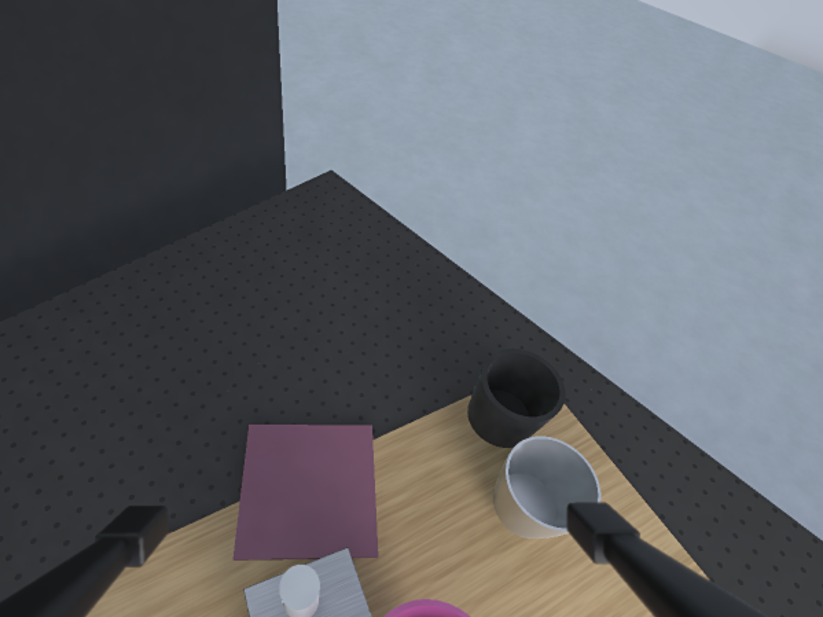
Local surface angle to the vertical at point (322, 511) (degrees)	90
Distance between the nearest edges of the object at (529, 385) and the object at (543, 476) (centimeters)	1.1
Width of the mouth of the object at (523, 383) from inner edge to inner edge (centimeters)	6.1
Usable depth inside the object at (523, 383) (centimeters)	5.7
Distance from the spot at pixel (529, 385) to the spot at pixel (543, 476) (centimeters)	7.9
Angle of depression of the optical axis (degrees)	49
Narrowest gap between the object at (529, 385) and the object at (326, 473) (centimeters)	9.0
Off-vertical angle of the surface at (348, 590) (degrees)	90
